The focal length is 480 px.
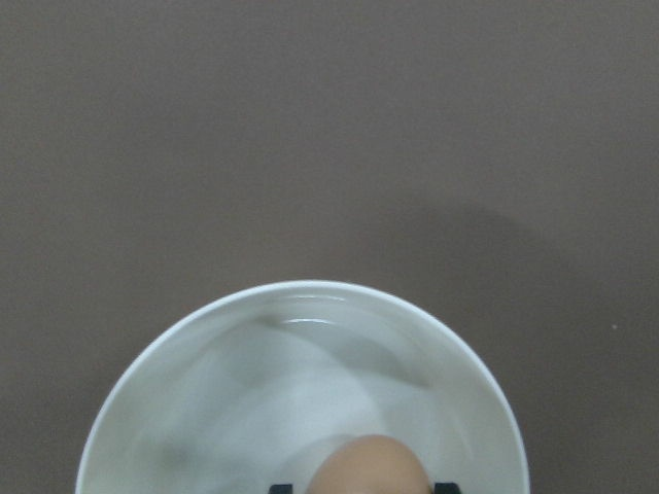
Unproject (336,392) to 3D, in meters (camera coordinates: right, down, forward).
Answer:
(0.002, 0.053, 0.176)

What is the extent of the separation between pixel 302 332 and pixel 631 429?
137mm

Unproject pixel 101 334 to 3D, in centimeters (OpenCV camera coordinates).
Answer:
(-8.2, 3.1, 17.1)

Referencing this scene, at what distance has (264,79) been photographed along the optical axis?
17.6 cm

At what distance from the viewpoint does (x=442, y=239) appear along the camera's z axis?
0.594 ft

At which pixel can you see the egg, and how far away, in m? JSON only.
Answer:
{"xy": [371, 464], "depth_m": 0.155}

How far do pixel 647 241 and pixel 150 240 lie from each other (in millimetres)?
192

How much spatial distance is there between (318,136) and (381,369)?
0.09 m

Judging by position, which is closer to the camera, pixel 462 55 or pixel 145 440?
pixel 145 440

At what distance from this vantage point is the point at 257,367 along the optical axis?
0.17 meters

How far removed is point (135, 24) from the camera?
17.2 centimetres

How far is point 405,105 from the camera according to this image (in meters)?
0.18

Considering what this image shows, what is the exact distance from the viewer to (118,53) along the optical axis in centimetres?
17.1

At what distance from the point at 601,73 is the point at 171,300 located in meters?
0.19

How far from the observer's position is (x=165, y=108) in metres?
0.17

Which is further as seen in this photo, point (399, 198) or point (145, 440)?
point (399, 198)

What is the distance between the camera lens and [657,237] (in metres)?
0.19
